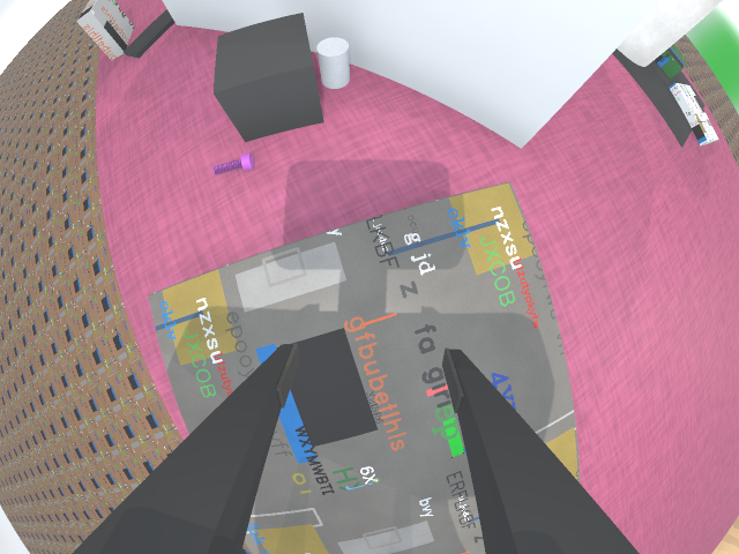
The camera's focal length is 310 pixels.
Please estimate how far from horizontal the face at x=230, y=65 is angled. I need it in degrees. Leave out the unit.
0
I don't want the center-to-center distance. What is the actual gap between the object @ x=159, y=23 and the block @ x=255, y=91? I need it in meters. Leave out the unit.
0.160
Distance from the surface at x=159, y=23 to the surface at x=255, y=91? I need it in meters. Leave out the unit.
0.242
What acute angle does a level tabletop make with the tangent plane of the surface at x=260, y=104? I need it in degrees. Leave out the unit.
90
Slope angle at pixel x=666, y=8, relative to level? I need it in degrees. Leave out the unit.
88
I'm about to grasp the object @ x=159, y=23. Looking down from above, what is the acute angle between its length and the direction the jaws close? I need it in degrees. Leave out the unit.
61
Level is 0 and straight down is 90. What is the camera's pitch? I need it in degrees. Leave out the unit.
84
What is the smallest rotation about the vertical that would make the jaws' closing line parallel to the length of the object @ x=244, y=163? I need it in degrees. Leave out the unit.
12
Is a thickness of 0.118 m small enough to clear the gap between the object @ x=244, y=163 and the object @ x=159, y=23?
yes
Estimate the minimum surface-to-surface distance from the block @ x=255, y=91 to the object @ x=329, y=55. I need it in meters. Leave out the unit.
0.004
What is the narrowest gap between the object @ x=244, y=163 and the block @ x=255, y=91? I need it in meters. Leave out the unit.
0.014
